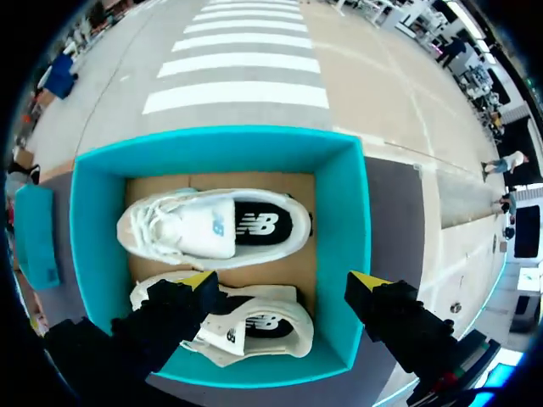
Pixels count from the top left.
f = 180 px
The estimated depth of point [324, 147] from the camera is 0.189m.
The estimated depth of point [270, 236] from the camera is 0.237m.
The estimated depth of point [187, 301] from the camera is 0.068m.
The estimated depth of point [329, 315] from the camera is 0.228m.
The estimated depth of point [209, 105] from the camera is 0.282m.
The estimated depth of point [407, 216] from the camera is 0.350m.
